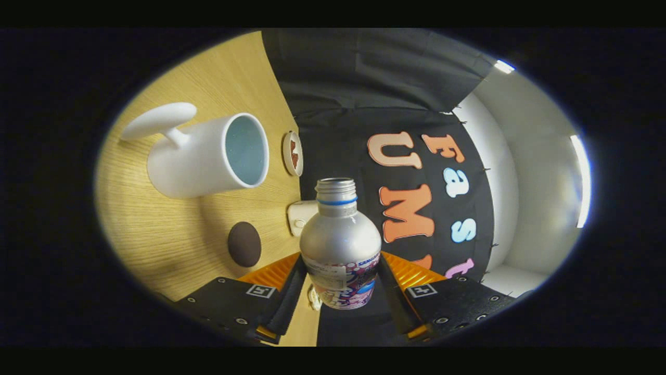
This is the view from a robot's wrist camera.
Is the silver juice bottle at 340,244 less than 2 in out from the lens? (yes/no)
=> no
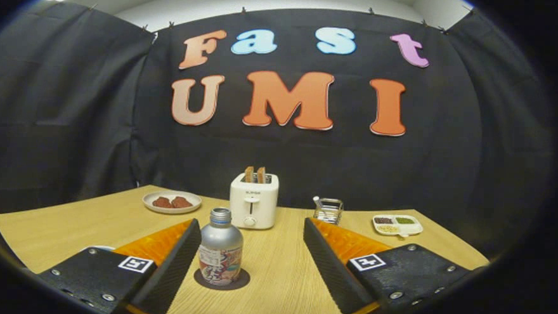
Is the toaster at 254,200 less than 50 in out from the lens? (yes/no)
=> yes
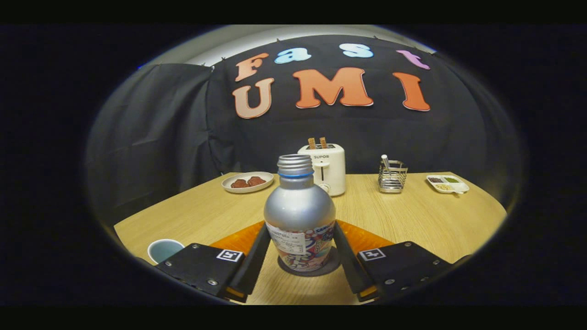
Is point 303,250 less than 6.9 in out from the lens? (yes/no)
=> yes
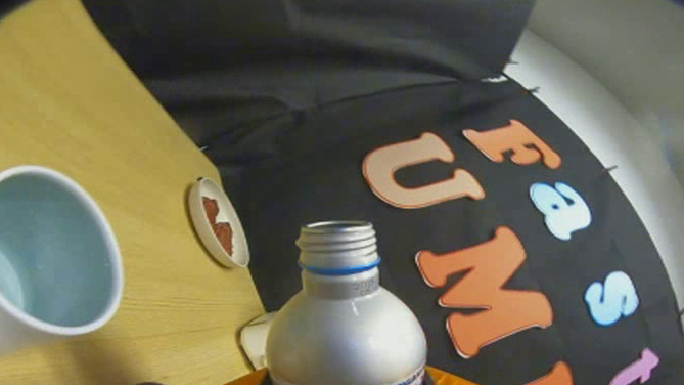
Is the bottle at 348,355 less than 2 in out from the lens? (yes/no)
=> no
